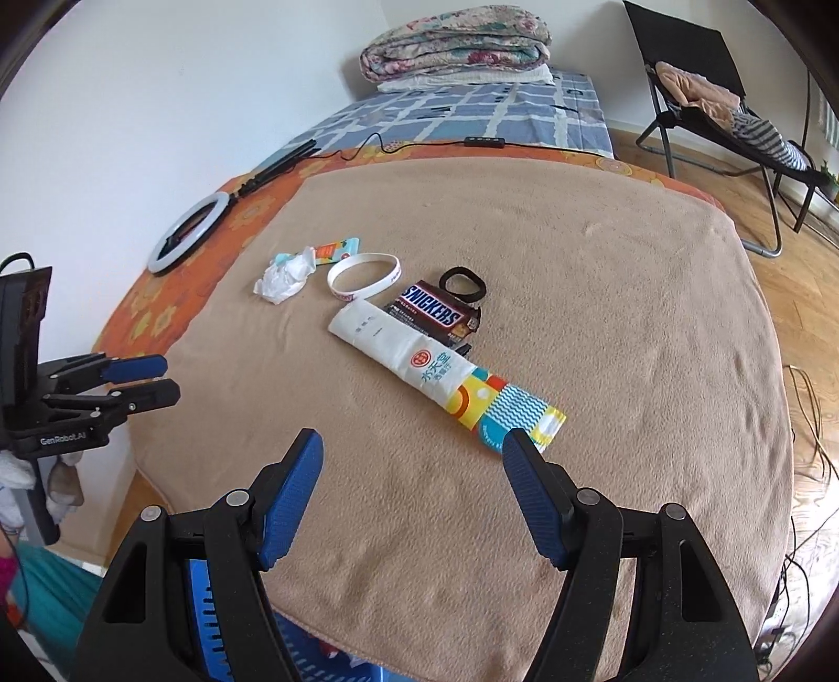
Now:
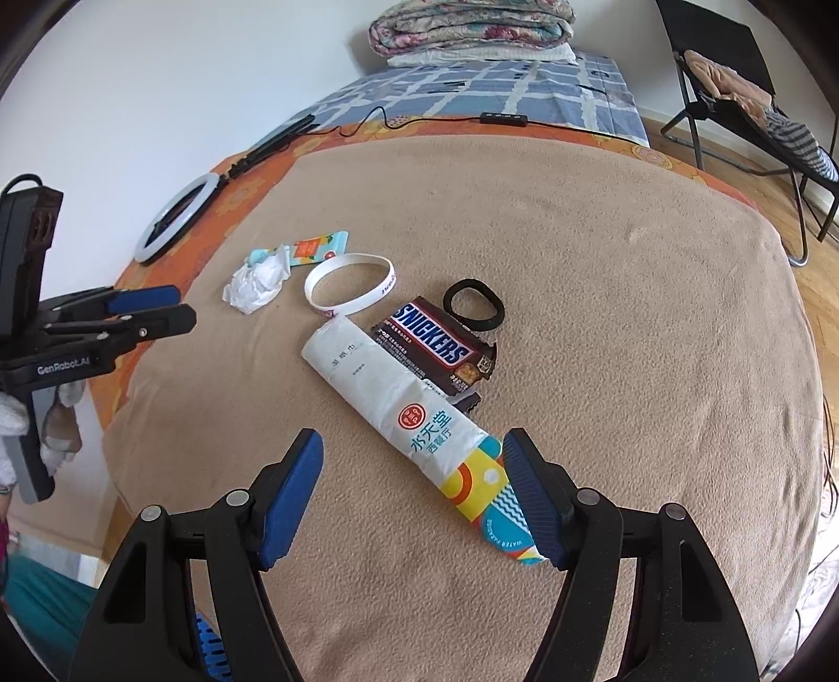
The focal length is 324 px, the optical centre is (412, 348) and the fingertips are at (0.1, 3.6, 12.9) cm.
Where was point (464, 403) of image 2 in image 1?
[459, 351]
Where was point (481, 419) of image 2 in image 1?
[473, 361]
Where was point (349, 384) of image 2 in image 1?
[370, 343]
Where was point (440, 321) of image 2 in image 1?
[438, 296]
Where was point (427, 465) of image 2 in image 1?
[434, 391]
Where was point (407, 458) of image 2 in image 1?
[418, 390]
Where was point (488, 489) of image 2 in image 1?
[482, 402]
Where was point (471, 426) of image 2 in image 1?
[466, 361]
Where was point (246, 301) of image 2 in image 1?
[277, 292]
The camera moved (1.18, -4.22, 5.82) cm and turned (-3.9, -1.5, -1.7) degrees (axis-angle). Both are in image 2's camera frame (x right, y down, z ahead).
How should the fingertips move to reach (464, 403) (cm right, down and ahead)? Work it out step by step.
Same point in image 1: (459, 351)
Lens distortion: small
Corrected for the turn = (459, 351) rotated by (3.9, 1.5, 1.7) degrees = (468, 330)
Shift in y = 330 - 403 = -73 px
Pixels from centre = 330 - 348 = -18 px
Depth = (focal length × move down - pixels from centre × move ahead) / shift = (324 × (-4.22) - (-18) × 5.82) / (-73) = (-1367.28 - (-104.76)) / (-73) = -1262.52 / (-73) = 17.3 cm
Right of the camera = (x - centre x) × depth / focal length = (464 - 412) × 17.3 / 324 = 2.8 cm
Down from the camera = (y - centre y) × depth / focal length = (403 - 348) × 17.3 / 324 = 2.9 cm
From the fingertips = (right, down, depth) - fingertips = (2.8, 2.9, 17.3) - (0.1, 3.6, 12.9) = (2.7, -0.7, 4.4) cm
Between the fingers? no
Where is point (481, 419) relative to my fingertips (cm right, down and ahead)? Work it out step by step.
Same point in image 1: (473, 361)
Lens distortion: small
Corrected for the turn = (473, 361) rotated by (3.9, 1.5, 1.7) degrees = (482, 341)
Shift in y = 341 - 419 = -78 px
Pixels from centre = 341 - 348 = -7 px
Depth = (focal length × move down - pixels from centre × move ahead) / shift = (324 × (-4.22) - (-7) × 5.82) / (-78) = (-1367.28 - (-40.74)) / (-78) = -1326.54 / (-78) = 17.0 cm
Right of the camera ≈ 3.8 cm
Down from the camera ≈ 3.8 cm
From the fingertips = (right, down, depth) - fingertips = (3.8, 3.8, 17.0) - (0.1, 3.6, 12.9) = (3.7, 0.2, 4.1) cm
Between the fingers? no
